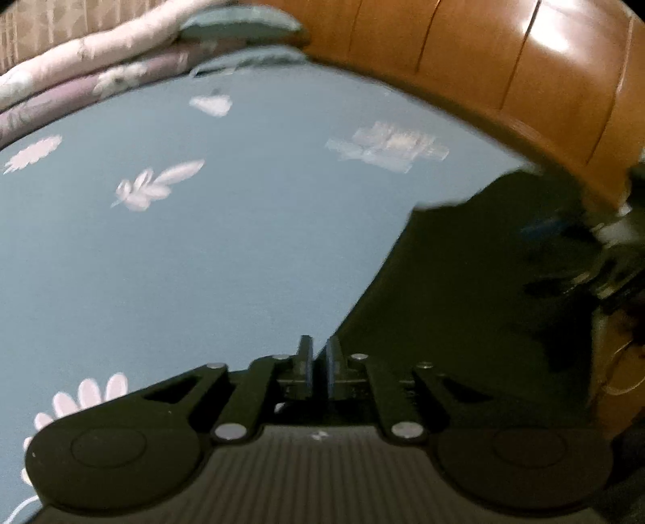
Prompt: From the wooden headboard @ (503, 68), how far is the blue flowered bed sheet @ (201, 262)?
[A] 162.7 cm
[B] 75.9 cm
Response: [B]

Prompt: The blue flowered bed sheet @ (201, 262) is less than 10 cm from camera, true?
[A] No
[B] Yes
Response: [A]

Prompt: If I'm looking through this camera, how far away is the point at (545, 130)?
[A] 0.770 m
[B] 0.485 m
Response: [B]

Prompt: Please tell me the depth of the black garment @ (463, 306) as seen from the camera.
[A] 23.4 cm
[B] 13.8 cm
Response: [A]

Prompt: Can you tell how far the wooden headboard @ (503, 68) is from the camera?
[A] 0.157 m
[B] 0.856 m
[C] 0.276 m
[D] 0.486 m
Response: [D]

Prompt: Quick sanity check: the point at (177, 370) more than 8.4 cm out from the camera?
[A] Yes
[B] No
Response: [A]

